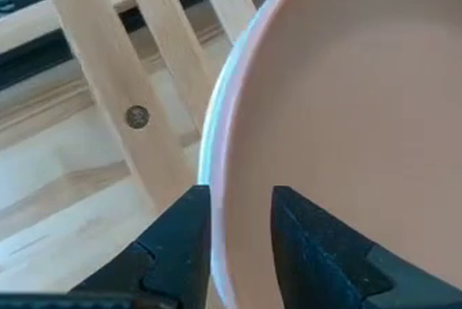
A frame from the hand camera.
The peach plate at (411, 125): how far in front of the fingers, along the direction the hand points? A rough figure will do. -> About 0.07 m.
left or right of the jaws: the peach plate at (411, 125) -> Confirmed: right.
